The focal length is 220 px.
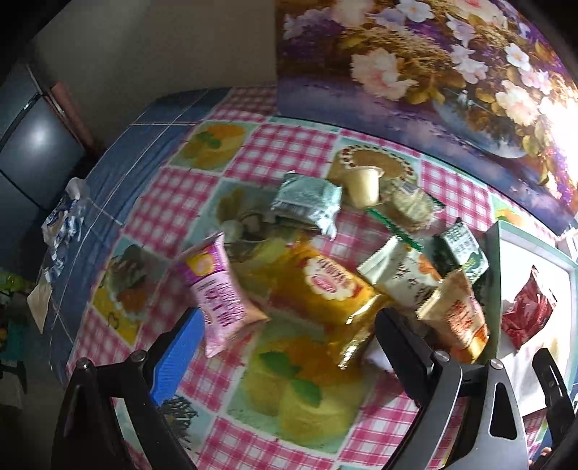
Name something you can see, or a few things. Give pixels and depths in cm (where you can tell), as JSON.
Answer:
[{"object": "beige-orange packet", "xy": [455, 311], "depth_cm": 13.0}, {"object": "dark cabinet", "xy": [33, 158]}, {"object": "silver-green packet", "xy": [306, 201], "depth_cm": 20.9}, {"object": "yellow packet", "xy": [324, 286], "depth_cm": 16.0}, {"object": "pink packet", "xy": [220, 293], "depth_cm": 17.3}, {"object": "green carton", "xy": [462, 246], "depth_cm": 17.4}]

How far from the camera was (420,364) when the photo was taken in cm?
6.2

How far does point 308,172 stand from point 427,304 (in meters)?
0.196

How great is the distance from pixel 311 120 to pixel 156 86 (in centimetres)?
53.8

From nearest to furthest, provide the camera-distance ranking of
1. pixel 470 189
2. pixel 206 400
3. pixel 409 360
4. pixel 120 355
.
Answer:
pixel 409 360, pixel 206 400, pixel 120 355, pixel 470 189

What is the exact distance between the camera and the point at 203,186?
27.1 centimetres

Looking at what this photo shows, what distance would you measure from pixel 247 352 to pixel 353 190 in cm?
18.8

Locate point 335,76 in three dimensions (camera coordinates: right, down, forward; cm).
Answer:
(6.4, -23.3, 22.9)

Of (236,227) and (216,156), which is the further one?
(216,156)

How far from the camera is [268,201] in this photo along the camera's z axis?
247 mm

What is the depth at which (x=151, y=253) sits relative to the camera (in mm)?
240

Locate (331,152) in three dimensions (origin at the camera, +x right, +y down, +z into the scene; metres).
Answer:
(0.056, -0.125, 0.268)

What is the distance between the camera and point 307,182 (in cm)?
21.8

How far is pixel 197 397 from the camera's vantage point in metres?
0.169

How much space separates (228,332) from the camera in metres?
0.168

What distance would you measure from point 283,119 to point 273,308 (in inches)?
11.17

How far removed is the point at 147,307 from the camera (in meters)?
0.212

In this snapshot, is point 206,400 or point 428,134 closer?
point 206,400
